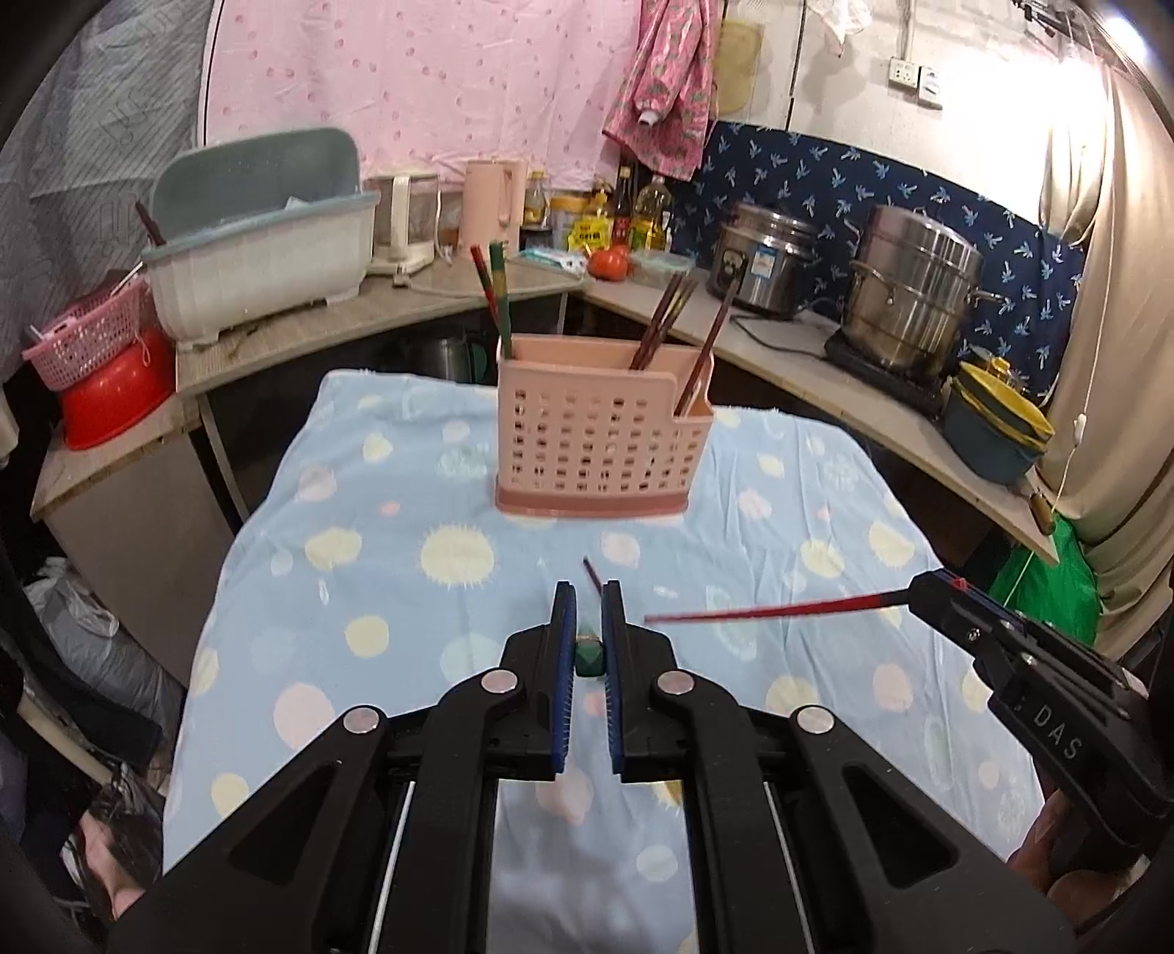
(1) A cursor meant for the rice cooker was placed on the pink kettle by mistake. Which direction, as seen in this photo, corrects it: left or right?
Solution: right
(2) If the rice cooker were spun around to face directly away from the pink kettle, which side of the picture would it be facing, left or right?
Solution: right
